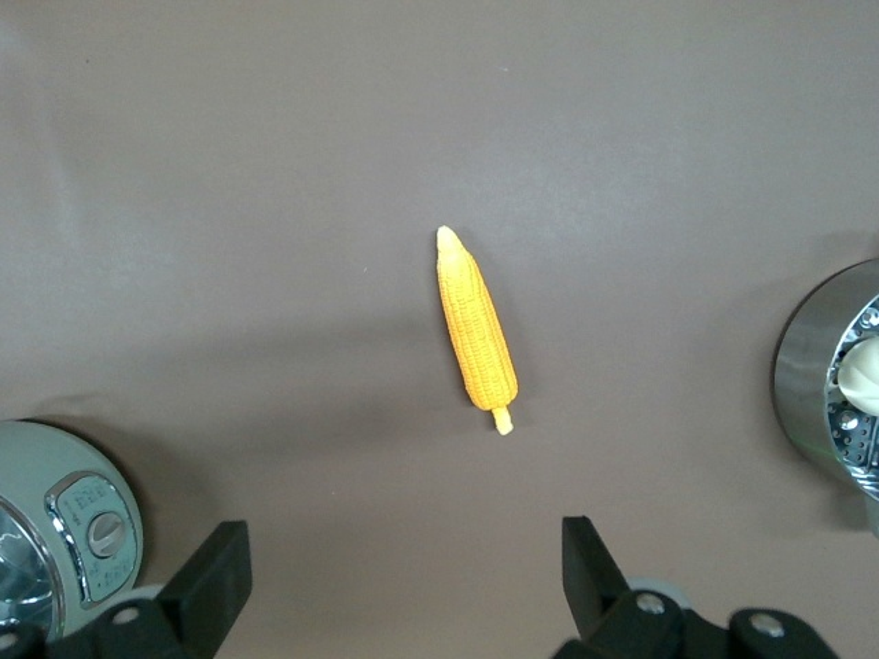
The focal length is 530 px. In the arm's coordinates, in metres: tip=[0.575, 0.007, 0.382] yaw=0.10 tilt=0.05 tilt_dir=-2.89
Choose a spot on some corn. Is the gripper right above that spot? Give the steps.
Corn: at (475, 331)
Spot straight below the gripper: (448, 343)
Offset right in the picture ≈ 0.028 m
Offset up in the picture ≈ 0.016 m
Picture right, in the arm's axes = (cos(yaw), sin(yaw)) = (cos(0.10), sin(0.10)) = (0.995, 0.100)
Picture up, in the arm's axes = (-sin(yaw), cos(yaw)) = (-0.100, 0.995)
Move = offset right × picture right + offset up × picture up = 0.028 × (0.995, 0.100) + 0.016 × (-0.100, 0.995) = (0.026, 0.019) m
New position = tip + move = (0.575, 0.007) + (0.026, 0.019) = (0.601, 0.026) m
Length of the move = √(0.026² + 0.019²) = 0.032 m
Lined up (within 0.02 m)? 0.032 ≥ 0.02, so no
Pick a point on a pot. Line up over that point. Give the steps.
Pot: at (56, 522)
Spot straight below the gripper: (448, 343)
Offset right in the picture ≈ -0.337 m
Offset up in the picture ≈ -0.136 m
Picture right, in the arm's axes = (cos(yaw), sin(yaw)) = (cos(0.10), sin(0.10)) = (0.995, 0.100)
Picture up, in the arm's axes = (-sin(yaw), cos(yaw)) = (-0.100, 0.995)
Move = offset right × picture right + offset up × picture up = -0.337 × (0.995, 0.100) + (-0.136) × (-0.100, 0.995) = (-0.322, -0.169) m
New position = tip + move = (0.575, 0.007) + (-0.322, -0.169) = (0.253, -0.162) m
Length of the move = √((-0.322)² + (-0.169)²) = 0.364 m
Already lined up (within 0.02 m)? 0.364 ≥ 0.02, so no
